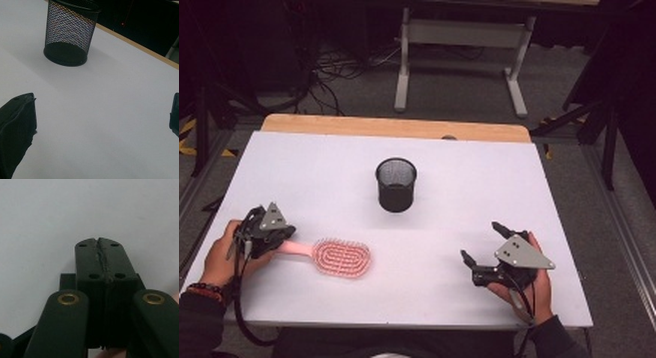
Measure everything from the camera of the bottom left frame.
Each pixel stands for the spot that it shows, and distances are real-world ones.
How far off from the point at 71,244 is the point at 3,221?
41 mm

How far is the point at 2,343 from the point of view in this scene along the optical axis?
61mm

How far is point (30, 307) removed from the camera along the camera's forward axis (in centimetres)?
11.3

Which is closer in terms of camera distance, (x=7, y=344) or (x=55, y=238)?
(x=7, y=344)

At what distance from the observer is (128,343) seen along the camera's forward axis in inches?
3.27

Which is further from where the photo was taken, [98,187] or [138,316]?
[98,187]

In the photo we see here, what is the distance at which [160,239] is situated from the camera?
0.110 metres

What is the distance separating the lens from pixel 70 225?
0.398 feet

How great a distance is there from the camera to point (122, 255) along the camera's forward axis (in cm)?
9.1

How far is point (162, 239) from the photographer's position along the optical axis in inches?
4.31

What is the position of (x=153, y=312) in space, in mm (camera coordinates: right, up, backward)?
(18, -12, -70)

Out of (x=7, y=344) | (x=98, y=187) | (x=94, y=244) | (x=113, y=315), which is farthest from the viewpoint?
(x=98, y=187)

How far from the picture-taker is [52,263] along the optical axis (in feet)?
0.385

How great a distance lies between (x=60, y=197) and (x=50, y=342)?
0.087 metres

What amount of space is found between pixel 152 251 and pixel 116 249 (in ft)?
0.062

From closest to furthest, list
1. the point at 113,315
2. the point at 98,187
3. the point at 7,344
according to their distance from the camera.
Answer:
the point at 7,344, the point at 113,315, the point at 98,187

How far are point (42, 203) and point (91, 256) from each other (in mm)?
52

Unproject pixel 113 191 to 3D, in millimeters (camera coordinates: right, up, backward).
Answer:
(11, 38, -122)

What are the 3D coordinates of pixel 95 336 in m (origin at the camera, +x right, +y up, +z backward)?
(0.002, -0.023, -0.084)

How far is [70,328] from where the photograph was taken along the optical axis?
64mm

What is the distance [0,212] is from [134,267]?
0.255 feet

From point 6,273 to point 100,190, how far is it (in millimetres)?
62

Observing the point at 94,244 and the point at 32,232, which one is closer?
the point at 94,244
